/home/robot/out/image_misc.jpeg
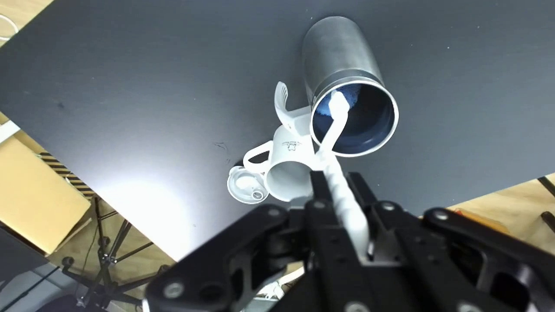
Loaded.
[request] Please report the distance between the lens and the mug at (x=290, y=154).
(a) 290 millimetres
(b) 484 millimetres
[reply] b
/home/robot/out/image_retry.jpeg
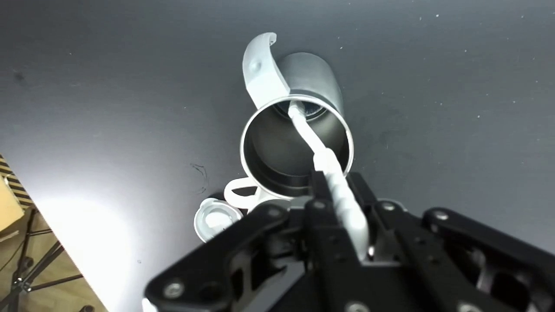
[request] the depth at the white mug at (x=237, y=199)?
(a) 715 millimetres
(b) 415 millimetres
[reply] b
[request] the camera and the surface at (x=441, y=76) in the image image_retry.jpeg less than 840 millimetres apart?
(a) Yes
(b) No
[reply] a
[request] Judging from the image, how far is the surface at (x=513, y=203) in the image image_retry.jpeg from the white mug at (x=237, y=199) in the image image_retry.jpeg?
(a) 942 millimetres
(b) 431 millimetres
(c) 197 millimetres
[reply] b
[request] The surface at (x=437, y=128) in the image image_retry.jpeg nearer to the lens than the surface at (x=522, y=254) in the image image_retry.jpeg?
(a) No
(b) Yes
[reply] a
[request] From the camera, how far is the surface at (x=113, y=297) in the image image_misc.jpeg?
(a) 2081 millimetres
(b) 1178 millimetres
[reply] a
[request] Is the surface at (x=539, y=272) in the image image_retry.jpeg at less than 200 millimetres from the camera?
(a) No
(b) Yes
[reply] b
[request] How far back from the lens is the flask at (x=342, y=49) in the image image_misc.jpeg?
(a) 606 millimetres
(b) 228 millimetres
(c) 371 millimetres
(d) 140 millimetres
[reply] c
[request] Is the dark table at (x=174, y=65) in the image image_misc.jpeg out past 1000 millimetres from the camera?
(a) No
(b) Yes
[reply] a
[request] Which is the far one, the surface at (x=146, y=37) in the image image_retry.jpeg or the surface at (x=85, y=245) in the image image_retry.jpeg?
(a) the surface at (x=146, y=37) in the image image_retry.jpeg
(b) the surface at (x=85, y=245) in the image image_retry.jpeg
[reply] b
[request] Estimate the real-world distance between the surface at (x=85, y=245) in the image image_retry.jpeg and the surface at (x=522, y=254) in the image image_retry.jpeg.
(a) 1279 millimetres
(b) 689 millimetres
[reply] b
